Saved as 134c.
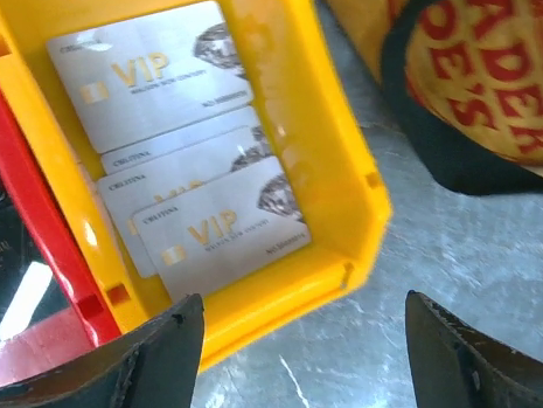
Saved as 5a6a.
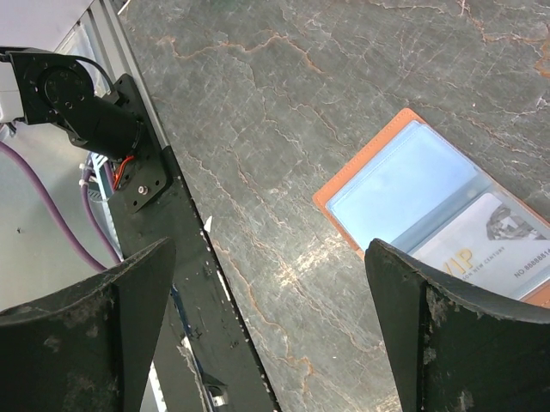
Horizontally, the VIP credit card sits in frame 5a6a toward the right.
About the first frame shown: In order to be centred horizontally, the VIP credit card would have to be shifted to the right.
